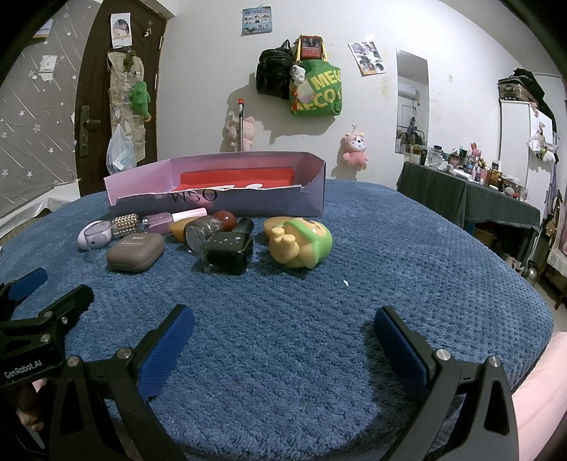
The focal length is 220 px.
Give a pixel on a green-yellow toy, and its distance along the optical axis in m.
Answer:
[301,243], 0.146 m

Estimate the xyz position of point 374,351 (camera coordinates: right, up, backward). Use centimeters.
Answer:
(4.5, -5.3, -9.3)

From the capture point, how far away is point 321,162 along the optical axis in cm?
25.3

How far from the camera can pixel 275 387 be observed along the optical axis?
0.256 feet

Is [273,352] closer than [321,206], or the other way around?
[273,352]

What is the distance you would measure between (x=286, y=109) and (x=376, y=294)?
1429 mm

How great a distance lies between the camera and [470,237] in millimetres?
223

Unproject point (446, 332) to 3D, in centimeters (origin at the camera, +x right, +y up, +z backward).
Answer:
(9.7, -5.1, -9.6)

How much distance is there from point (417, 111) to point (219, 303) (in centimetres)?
180.3

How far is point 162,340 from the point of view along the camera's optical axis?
0.073 m

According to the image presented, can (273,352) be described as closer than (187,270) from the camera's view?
Yes

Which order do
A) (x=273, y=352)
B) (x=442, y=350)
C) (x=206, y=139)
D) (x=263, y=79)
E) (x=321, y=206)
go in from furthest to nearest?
(x=206, y=139)
(x=263, y=79)
(x=321, y=206)
(x=273, y=352)
(x=442, y=350)

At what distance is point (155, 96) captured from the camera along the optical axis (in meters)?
1.099

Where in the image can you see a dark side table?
(471,199)

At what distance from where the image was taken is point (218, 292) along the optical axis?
0.444ft

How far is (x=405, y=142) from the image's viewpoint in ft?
4.225

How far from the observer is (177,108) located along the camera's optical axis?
3.878ft

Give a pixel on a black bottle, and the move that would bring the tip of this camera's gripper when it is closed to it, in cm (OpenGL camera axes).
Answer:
[229,251], offset (-3.9, 3.3, -1.7)

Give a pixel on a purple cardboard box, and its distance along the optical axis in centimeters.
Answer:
(247, 203), 24.7 centimeters

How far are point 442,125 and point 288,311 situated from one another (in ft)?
6.318

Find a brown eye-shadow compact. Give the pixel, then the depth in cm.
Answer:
(136, 251), 14.4 cm

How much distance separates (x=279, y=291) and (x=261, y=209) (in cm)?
13.8
